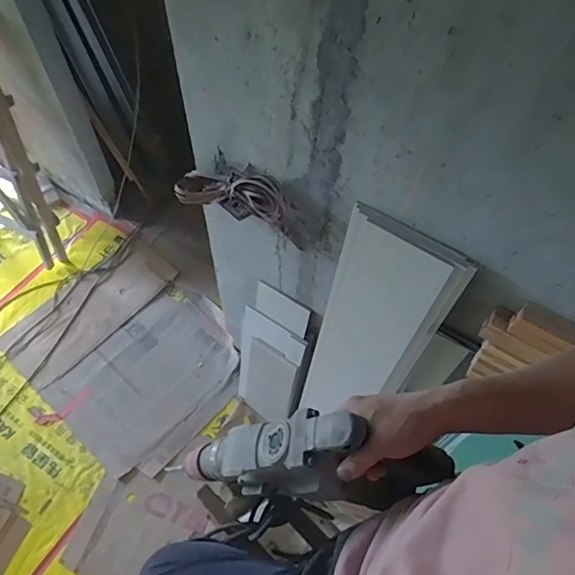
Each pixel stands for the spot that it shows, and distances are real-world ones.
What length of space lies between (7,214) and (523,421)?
102.51 inches

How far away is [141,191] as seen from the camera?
2.66 m

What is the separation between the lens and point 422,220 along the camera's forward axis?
40.96 inches

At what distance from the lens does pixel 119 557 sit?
187.3cm

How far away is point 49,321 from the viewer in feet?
7.92

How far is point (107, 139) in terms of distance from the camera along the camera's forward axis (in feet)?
7.83

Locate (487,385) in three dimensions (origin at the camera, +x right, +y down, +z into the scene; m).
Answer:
(0.198, 0.097, 0.469)

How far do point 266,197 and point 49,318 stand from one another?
171.0 centimetres

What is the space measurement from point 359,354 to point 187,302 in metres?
1.25

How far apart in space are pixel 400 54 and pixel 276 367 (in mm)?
1294

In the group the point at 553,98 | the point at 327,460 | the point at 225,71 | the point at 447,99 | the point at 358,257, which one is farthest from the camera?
the point at 358,257

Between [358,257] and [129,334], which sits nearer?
[358,257]

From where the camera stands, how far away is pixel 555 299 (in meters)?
0.98

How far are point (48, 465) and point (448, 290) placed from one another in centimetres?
189.2

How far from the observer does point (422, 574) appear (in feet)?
1.13

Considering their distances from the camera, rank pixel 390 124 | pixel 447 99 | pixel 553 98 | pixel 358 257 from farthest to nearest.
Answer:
pixel 358 257
pixel 390 124
pixel 447 99
pixel 553 98

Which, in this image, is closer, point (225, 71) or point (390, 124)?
point (390, 124)

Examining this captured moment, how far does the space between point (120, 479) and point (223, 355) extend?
28.18 inches

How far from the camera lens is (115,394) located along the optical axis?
7.340 feet

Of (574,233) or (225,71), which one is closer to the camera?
(574,233)

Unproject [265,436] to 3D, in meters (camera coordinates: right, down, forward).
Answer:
(-0.026, 0.182, 0.568)

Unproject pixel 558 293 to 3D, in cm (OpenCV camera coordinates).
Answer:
(54.7, 1.3, 96.4)

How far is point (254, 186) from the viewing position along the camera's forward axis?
4.057 ft
